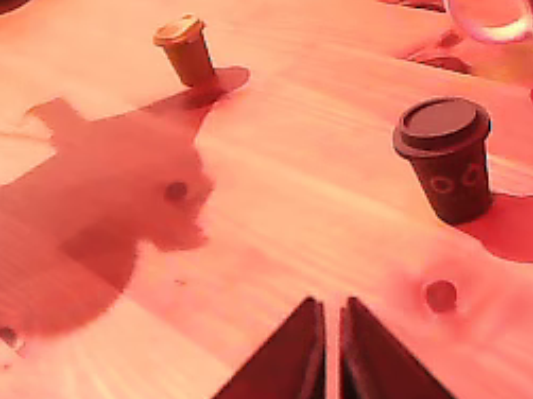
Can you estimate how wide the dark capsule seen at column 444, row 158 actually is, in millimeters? 30 mm.
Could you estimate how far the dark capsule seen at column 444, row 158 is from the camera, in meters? 0.355 m.
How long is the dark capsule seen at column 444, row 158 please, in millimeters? 48 mm.
